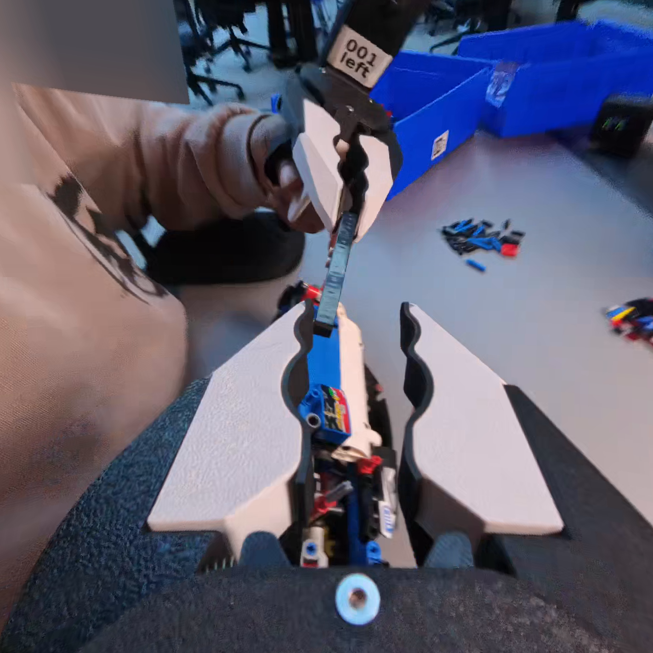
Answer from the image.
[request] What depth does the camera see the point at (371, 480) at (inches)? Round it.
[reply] 7 inches
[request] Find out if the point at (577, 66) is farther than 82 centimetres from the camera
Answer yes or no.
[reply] no
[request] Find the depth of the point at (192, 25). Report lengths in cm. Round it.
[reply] 263 centimetres
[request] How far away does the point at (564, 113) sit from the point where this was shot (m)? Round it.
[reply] 0.59 metres
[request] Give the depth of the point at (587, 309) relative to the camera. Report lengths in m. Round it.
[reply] 0.34 metres
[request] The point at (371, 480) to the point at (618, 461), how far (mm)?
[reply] 199 millimetres
